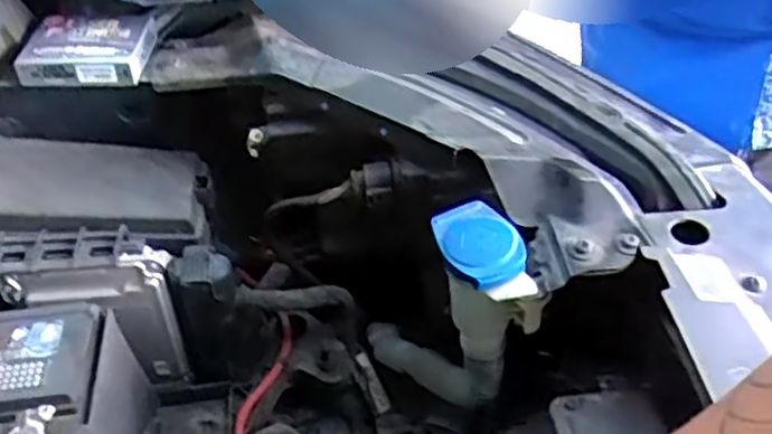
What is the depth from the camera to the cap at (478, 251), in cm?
57.4
